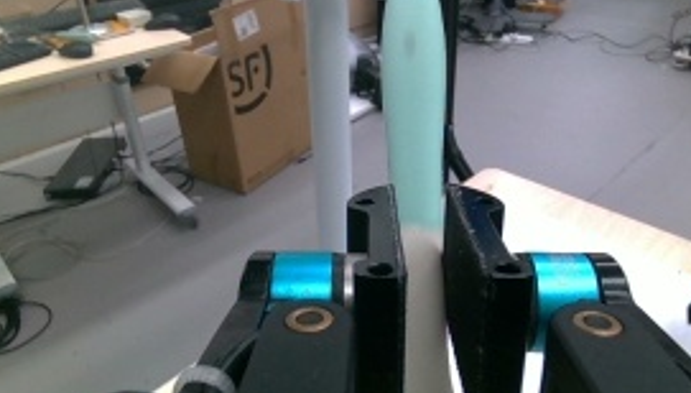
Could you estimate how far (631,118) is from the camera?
2589 millimetres

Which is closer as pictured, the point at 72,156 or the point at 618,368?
the point at 618,368

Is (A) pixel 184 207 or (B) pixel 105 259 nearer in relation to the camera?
(B) pixel 105 259

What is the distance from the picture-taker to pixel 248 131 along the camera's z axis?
80.39 inches

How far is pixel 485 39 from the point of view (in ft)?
12.107

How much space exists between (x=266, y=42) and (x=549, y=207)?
1401mm

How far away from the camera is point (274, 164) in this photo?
7.241 ft

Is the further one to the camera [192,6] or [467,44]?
[467,44]

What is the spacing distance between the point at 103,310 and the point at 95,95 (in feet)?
2.570

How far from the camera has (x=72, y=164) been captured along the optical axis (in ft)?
7.510

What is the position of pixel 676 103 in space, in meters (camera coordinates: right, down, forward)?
(1.671, -0.469, 2.718)

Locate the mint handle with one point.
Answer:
(414, 65)

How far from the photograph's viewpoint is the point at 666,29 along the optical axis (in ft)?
12.459

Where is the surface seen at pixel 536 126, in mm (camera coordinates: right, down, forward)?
(898, -328, 2567)

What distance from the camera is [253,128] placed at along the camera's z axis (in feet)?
6.758

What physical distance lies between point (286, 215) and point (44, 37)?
916 mm

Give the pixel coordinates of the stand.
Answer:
(330, 54)

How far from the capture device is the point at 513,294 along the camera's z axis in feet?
0.250

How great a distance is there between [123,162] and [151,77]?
569 mm
